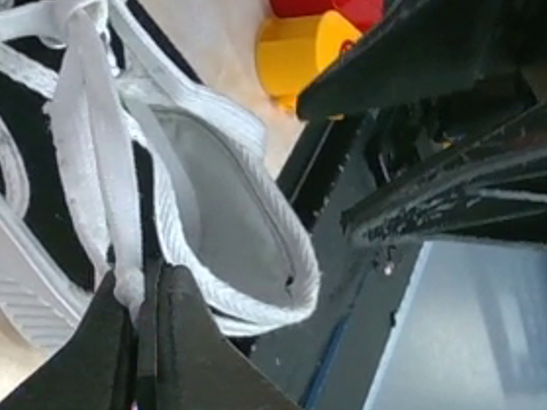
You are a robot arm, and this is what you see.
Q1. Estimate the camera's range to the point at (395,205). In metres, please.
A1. 0.245 meters

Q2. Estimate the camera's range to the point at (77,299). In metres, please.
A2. 0.230 meters

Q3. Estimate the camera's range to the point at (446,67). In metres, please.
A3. 0.283 meters

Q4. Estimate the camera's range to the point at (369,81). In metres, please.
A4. 0.278 meters

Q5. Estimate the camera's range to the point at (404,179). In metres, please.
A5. 0.244 meters

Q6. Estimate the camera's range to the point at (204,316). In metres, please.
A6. 0.118 meters

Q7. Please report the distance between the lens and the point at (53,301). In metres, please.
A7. 0.232 meters

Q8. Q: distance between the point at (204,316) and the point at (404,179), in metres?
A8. 0.136 meters

